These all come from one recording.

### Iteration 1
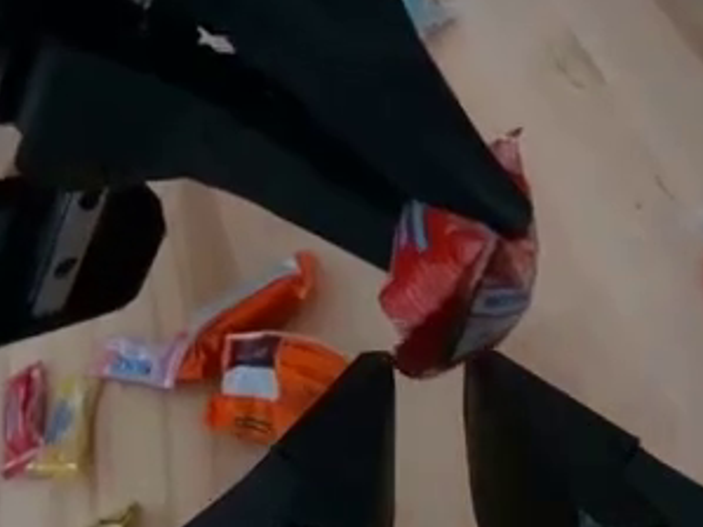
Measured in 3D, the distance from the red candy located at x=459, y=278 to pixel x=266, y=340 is 0.24 metres.
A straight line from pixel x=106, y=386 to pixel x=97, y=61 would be 0.29 metres long.

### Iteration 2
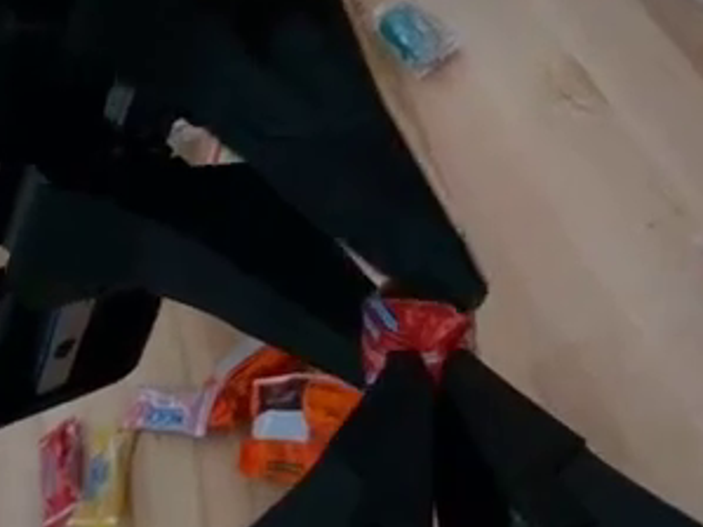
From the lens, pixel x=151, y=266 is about 0.14 metres away.
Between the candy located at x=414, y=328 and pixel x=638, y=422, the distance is 0.21 metres.
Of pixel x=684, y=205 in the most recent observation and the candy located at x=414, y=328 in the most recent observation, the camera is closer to the candy located at x=414, y=328 in the most recent observation.

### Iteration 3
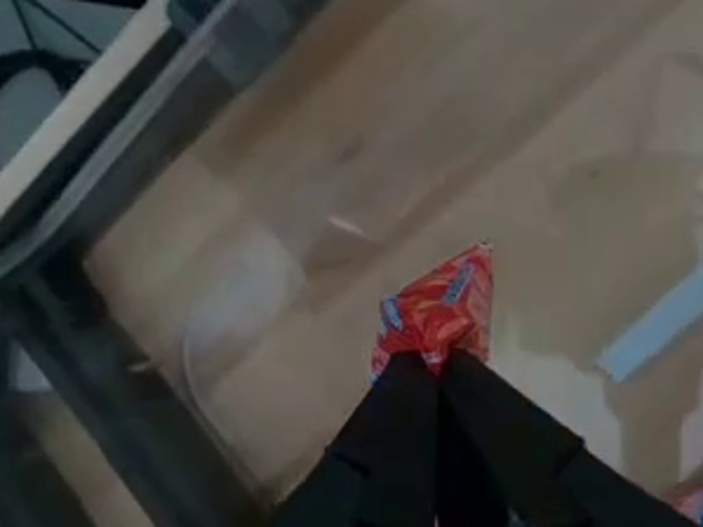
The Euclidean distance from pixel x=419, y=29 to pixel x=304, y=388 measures 0.11 metres.
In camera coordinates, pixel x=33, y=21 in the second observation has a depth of 0.14 metres.
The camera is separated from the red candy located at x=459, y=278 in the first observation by 0.10 metres.
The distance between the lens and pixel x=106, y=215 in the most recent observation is 0.24 metres.
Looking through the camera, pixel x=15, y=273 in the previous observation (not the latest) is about 0.14 metres away.
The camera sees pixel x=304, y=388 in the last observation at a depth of 0.22 metres.
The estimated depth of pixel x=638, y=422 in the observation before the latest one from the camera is 0.29 metres.
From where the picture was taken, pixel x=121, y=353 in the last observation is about 0.23 metres away.
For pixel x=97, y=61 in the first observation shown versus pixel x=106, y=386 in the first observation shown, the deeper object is pixel x=106, y=386 in the first observation shown.
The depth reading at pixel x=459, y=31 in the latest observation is 0.20 metres.
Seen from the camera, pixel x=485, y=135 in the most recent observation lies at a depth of 0.20 metres.
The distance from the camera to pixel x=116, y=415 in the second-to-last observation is 0.40 metres.
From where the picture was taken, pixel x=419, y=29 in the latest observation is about 0.20 metres away.
